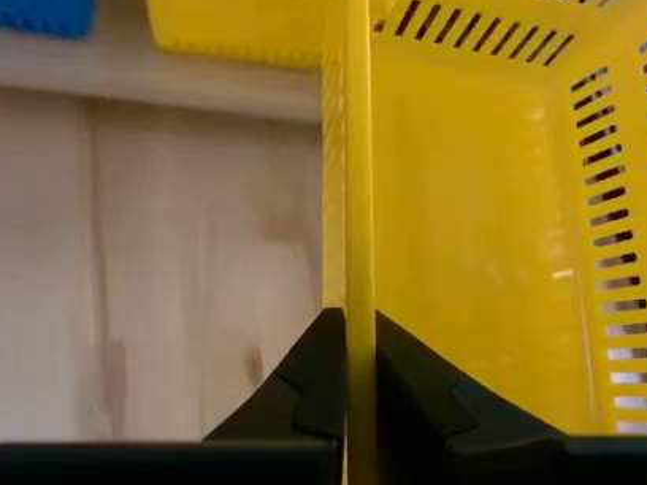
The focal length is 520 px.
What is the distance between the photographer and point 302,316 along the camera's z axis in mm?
269

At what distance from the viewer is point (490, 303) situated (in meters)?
0.191

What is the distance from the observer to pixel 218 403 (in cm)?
24.0

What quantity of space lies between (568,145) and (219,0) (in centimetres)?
15.5

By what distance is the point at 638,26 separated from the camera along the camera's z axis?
0.639 ft

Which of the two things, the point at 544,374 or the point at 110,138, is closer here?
the point at 544,374

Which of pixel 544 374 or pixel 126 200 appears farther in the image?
pixel 126 200

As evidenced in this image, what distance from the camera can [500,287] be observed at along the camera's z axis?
0.195m

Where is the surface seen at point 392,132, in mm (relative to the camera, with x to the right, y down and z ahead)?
(26, -42, 199)

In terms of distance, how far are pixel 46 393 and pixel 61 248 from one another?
6.6 centimetres

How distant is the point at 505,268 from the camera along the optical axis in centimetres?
19.7

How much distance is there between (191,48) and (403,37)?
0.102 meters

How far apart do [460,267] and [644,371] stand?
0.072 metres

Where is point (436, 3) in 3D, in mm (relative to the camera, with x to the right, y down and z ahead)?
(42, -89, 195)

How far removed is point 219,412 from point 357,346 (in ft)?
0.559

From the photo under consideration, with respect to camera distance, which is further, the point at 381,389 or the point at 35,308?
the point at 35,308

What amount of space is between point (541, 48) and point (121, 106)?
0.204 metres

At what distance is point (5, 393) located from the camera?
21.2 centimetres

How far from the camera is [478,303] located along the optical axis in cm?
19.0

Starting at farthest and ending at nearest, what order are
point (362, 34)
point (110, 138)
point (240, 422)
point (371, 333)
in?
point (110, 138), point (362, 34), point (371, 333), point (240, 422)

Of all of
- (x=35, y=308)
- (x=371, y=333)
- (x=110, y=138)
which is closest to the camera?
(x=371, y=333)

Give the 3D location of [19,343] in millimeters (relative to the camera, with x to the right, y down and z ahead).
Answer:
(-131, 44, 220)

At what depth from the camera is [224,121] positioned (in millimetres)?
291
